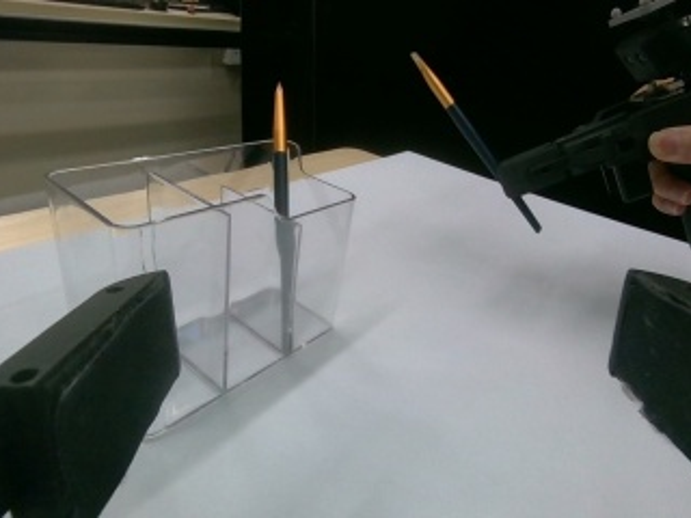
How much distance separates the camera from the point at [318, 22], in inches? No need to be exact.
58 inches
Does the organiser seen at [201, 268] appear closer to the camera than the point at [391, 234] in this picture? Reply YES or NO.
YES
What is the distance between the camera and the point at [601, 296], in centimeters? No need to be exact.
37 centimeters
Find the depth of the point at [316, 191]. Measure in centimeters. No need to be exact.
26 centimeters
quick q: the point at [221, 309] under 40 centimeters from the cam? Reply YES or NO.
YES
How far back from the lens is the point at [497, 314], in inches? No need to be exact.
13 inches
